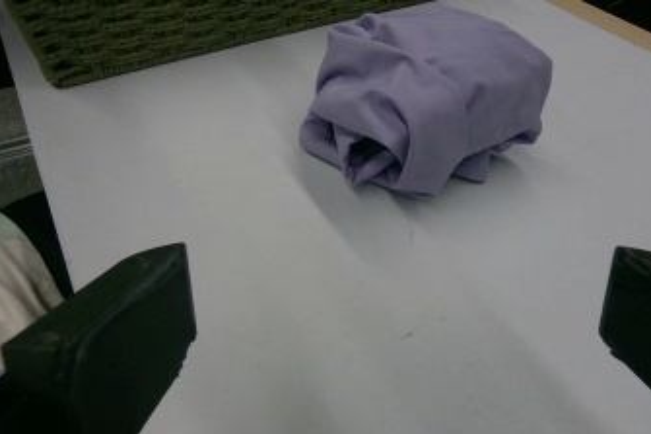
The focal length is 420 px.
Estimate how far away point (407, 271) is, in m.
0.216
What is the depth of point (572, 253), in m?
0.229
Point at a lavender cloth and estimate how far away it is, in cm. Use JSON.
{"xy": [434, 80], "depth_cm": 20.6}
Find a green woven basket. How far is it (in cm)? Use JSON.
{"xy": [96, 39], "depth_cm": 29.1}
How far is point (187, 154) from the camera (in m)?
0.264
